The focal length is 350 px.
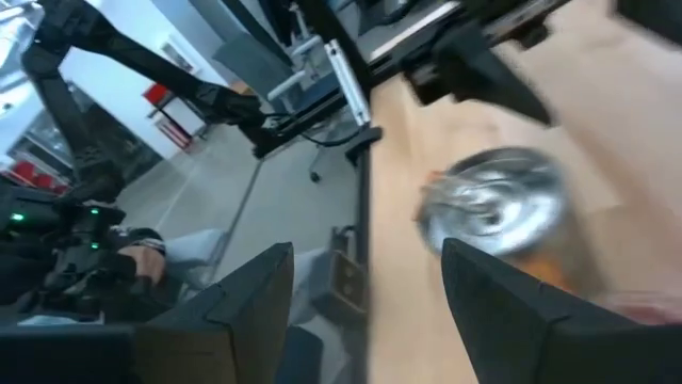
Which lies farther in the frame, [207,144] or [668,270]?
[207,144]

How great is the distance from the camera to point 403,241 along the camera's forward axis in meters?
0.32

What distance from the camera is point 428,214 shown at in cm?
19.8

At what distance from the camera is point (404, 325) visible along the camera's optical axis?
26.0 cm

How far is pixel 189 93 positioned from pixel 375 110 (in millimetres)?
333

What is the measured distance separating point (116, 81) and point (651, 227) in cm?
613.2

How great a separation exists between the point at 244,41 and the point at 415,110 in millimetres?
1877

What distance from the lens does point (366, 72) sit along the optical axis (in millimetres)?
603

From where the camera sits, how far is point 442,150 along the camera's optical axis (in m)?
0.38

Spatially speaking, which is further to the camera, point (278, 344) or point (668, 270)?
point (668, 270)

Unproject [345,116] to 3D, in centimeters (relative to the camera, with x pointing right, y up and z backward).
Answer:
(1.3, 14.4, -64.2)

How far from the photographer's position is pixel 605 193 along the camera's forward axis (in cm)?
23.4

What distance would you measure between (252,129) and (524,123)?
512mm

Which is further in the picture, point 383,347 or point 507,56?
point 507,56

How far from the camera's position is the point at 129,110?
5.20 meters

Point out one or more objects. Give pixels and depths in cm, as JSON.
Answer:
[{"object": "tin", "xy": [496, 214], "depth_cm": 16.7}]

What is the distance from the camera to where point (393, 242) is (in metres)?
0.33

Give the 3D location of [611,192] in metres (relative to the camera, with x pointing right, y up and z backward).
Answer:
(0.185, 0.001, -0.232)
